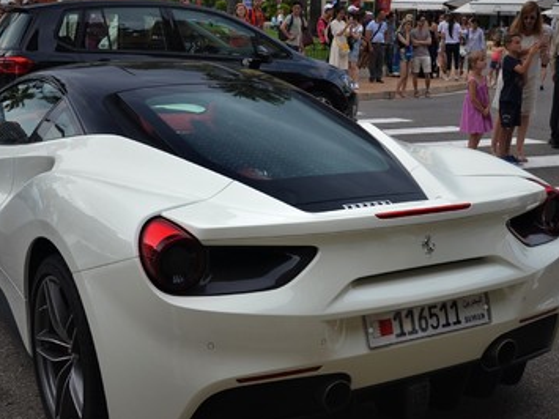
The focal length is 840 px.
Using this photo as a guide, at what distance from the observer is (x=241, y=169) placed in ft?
10.7

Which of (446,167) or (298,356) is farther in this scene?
(446,167)

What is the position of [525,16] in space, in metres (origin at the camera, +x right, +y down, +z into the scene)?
(2.76, -2.16, 9.52)

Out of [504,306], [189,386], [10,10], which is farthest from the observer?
[10,10]

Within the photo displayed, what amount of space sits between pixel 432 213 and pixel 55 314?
4.93ft

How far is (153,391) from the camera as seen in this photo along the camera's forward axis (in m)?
2.71

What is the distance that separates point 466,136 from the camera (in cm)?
1292

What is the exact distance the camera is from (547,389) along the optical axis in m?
3.95

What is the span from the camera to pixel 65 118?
12.5 feet

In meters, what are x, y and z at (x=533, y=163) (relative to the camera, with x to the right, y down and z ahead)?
(3.14, -0.57, 10.42)

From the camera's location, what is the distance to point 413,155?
3821mm

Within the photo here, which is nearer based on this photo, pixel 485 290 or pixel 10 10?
pixel 485 290

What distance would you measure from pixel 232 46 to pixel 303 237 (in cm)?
777

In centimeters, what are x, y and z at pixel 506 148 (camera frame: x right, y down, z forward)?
(268, -71, 996)

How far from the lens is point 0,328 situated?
464cm

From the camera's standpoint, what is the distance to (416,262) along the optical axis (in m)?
2.91

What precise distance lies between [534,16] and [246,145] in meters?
7.02

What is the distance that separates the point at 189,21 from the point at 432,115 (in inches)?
279

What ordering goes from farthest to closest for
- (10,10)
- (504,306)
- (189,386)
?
1. (10,10)
2. (504,306)
3. (189,386)

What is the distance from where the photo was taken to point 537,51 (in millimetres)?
9375

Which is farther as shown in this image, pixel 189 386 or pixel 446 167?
pixel 446 167

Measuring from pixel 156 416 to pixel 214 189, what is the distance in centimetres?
80

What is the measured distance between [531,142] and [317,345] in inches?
405
